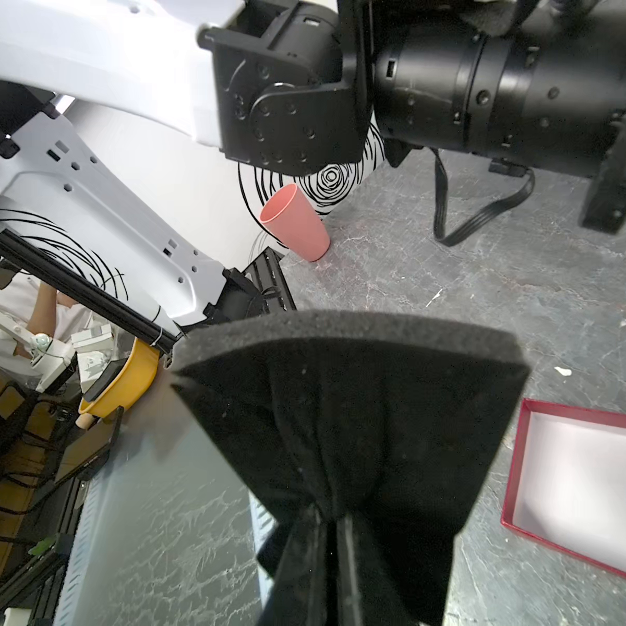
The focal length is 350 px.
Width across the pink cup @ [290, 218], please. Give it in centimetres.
roughly 6.8 cm
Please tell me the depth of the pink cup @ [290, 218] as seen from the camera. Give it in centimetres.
roughly 52.2 cm
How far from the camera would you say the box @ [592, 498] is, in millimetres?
roughly 222 mm
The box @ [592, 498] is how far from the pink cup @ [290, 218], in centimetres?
roughly 44.7 cm
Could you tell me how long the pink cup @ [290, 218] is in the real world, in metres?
roughly 0.119 m
